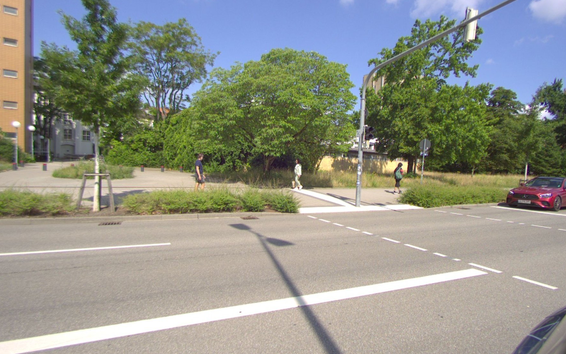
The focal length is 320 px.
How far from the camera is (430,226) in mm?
8897

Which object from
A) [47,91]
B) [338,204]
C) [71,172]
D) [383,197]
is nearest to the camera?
[47,91]

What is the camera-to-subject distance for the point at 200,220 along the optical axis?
29.1ft

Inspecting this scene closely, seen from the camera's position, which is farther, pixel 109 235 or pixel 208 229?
pixel 208 229

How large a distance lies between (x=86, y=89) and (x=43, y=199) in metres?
3.01

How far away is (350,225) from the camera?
8.80 m

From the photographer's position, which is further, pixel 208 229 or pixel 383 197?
pixel 383 197

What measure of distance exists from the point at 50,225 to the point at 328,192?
11970mm

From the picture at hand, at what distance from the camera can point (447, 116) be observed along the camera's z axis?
2836 cm

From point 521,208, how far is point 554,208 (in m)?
1.44

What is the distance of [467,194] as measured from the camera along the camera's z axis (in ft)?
49.2

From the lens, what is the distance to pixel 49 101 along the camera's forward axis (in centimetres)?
855

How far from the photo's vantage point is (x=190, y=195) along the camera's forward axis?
33.0 ft

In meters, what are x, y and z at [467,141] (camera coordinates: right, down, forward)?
(13.87, -2.54, 23.97)

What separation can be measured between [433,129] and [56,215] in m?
23.3

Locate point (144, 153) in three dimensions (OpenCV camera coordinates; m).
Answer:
(-16.73, -2.71, 38.48)

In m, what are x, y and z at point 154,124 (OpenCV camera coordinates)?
(-15.91, -6.18, 39.25)

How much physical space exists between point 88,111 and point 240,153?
19753 millimetres

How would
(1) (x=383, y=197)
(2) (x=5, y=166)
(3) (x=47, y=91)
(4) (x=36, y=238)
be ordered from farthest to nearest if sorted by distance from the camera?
1. (2) (x=5, y=166)
2. (1) (x=383, y=197)
3. (3) (x=47, y=91)
4. (4) (x=36, y=238)

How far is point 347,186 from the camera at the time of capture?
1965 cm

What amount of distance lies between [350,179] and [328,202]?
8.47 meters

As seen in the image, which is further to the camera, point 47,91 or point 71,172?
point 71,172

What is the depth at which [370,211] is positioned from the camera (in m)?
11.7
